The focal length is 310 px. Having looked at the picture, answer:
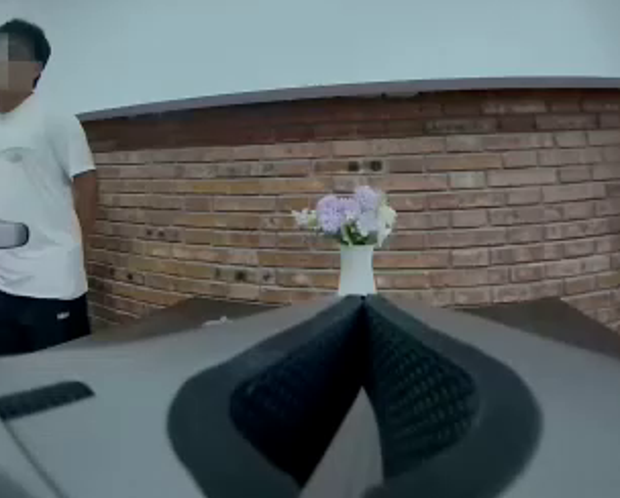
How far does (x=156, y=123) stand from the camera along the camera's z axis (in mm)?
1124

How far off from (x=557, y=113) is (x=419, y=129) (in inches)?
18.35

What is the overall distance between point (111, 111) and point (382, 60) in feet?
3.460

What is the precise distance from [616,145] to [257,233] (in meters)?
1.227

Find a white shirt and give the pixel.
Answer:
(33, 186)

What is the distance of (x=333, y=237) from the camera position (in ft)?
2.028

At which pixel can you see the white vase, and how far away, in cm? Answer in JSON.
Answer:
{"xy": [353, 268], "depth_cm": 66.6}

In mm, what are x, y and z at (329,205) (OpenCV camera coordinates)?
(36, -81, 582)

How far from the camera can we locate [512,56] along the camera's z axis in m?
0.616

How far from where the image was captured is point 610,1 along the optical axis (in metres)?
0.468

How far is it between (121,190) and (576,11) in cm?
178.7

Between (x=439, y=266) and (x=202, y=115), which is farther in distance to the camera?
(x=202, y=115)

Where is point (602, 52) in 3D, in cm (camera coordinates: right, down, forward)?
(85.6, -51.3, 52.3)

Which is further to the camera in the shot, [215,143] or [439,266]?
[215,143]

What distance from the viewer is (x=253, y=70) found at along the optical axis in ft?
2.763

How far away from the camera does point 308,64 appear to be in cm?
79.0

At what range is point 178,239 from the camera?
1137mm

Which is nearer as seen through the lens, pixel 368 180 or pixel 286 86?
pixel 286 86

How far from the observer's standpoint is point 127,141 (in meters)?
1.177
